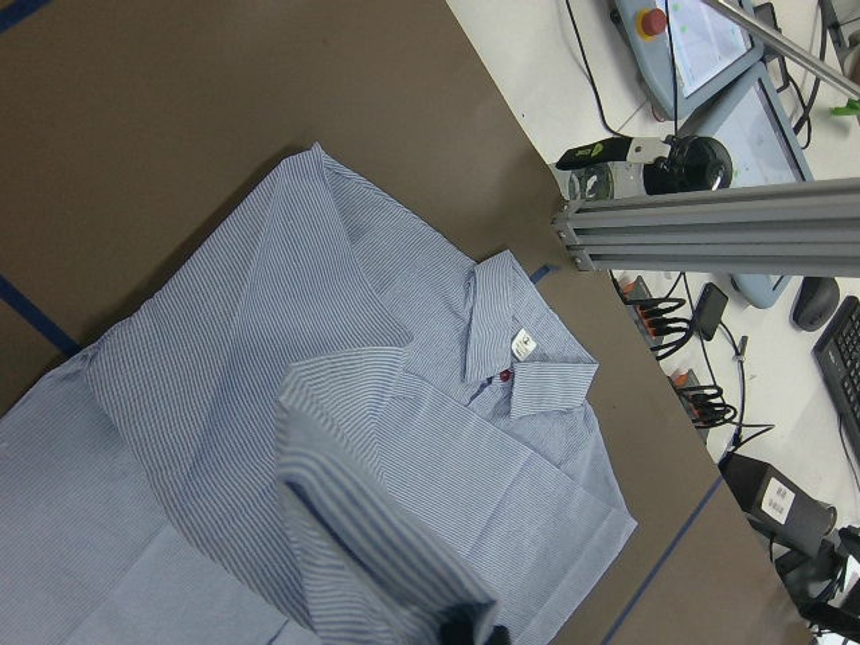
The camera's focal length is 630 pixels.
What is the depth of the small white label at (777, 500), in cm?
97.4
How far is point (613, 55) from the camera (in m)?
0.77
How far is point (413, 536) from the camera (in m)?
0.17
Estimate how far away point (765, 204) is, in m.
0.43
